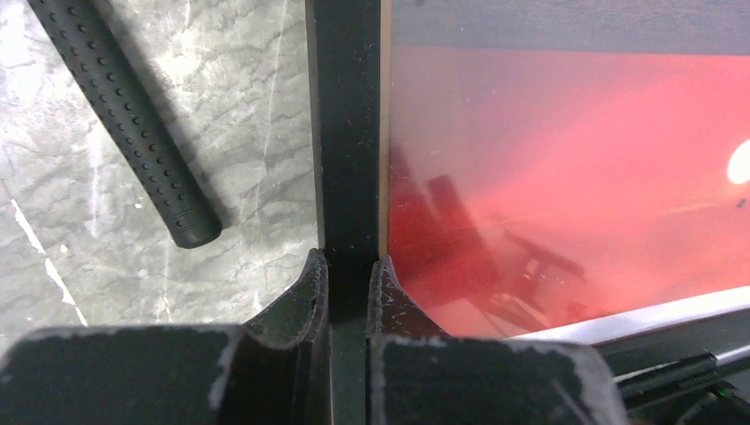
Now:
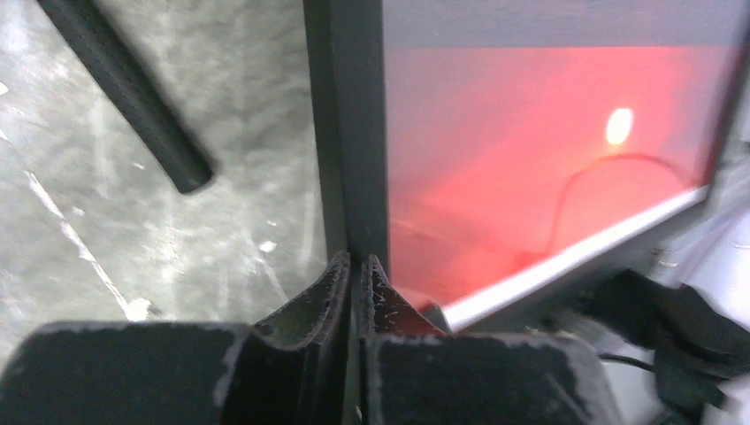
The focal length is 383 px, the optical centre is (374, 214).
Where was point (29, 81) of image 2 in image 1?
[20, 95]
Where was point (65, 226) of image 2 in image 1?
[44, 262]
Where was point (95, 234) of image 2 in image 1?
[79, 275]
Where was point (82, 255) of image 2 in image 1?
[61, 296]
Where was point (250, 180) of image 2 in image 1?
[266, 235]
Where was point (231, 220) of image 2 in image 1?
[237, 278]
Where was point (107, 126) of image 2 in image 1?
[103, 156]
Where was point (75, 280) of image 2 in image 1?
[50, 322]
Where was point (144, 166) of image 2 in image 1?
[142, 206]
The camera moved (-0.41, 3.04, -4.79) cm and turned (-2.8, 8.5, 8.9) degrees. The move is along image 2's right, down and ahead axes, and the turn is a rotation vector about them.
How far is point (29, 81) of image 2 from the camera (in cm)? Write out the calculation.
Match in image 1: (20, 95)
Lens distortion: small
Without the rotation = (20, 95) rotated by (2.8, -8.5, -8.9) degrees = (-130, 123)
Disparity in x = -130 - 29 = -159 px
Pixels from centre = -130 - 374 = -504 px
Depth = (focal length × move right - pixels from centre × move ahead) / disparity = (383 × (-0.41) - (-504) × (-4.79)) / (-159) = (-157.03 - 2414.16) / (-159) = -2571.19 / (-159) = 16.2 cm
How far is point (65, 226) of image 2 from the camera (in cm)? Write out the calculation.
Match in image 1: (44, 262)
Lens distortion: small
Without the rotation = (44, 262) rotated by (2.8, -8.5, -8.9) degrees = (-54, 312)
Disparity in x = -54 - 65 = -119 px
Pixels from centre = -54 - 374 = -428 px
Depth = (focal length × move right - pixels from centre × move ahead) / disparity = (383 × (-0.41) - (-428) × (-4.79)) / (-119) = (-157.03 - 2050.12) / (-119) = -2207.15 / (-119) = 18.5 cm
